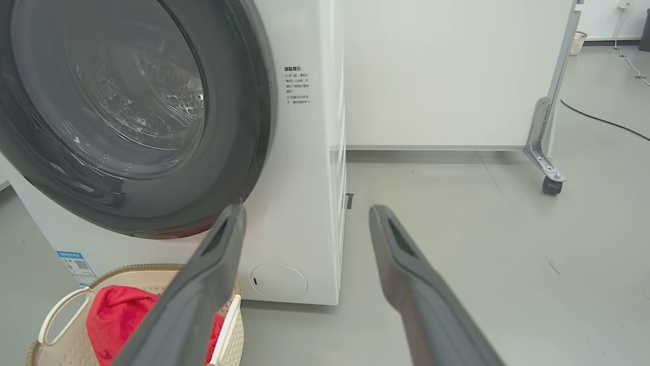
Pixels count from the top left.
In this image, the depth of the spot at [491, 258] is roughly 0.748 meters.
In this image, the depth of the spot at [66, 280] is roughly 0.715 meters.
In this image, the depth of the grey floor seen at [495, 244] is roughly 0.791 meters.
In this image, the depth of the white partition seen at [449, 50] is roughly 0.938 meters.
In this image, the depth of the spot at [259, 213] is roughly 0.495 meters.
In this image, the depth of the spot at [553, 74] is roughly 0.945 meters.
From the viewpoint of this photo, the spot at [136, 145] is 0.496 meters away.
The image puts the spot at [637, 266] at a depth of 0.705 meters.
